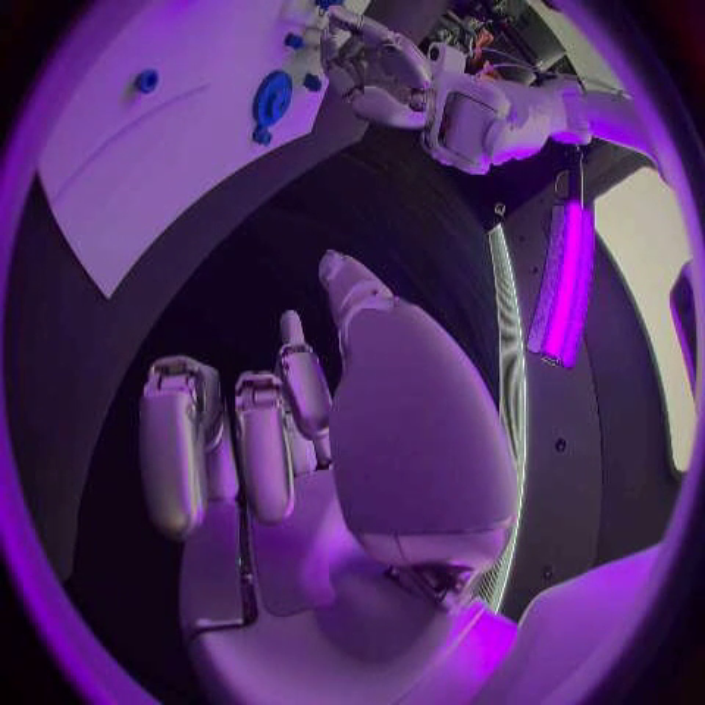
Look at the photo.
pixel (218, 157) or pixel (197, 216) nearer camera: pixel (218, 157)
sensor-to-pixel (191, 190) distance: 15.2 cm
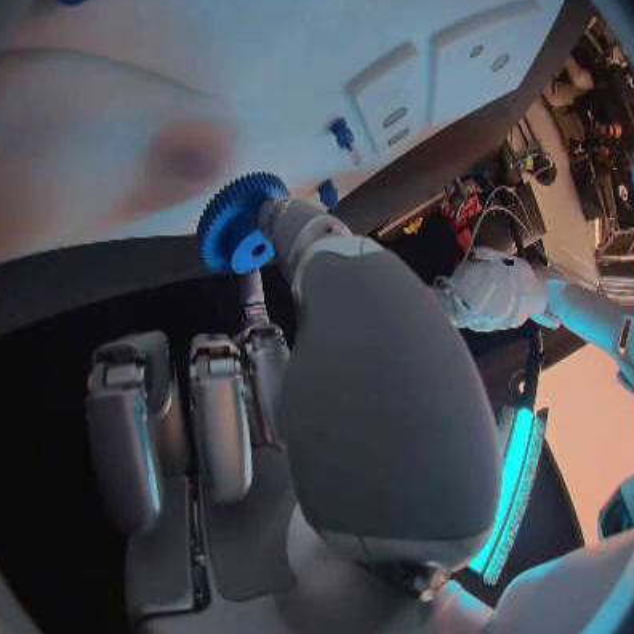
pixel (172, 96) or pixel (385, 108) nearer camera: pixel (172, 96)
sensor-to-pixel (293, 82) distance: 9.2 cm
